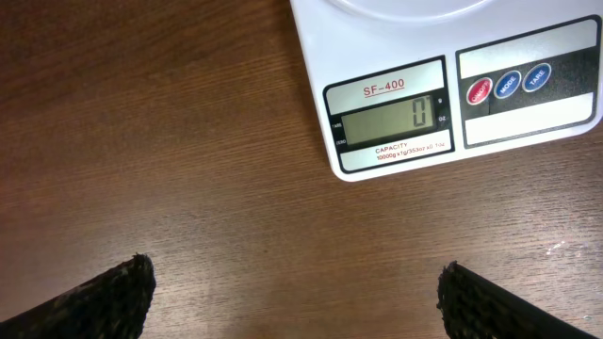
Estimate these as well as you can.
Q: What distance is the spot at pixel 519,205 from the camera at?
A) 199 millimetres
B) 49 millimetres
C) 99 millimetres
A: A
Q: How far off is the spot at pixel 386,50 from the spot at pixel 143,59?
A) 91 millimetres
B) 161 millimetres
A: B
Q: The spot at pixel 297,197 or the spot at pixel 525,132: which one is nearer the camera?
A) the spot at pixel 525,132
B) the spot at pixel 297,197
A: A
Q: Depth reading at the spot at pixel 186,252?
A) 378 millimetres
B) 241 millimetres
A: B
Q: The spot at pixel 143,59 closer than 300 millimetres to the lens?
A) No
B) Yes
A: B
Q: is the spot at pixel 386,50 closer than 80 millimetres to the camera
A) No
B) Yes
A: A
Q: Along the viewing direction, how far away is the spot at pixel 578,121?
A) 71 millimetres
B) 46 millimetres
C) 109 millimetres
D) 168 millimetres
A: D
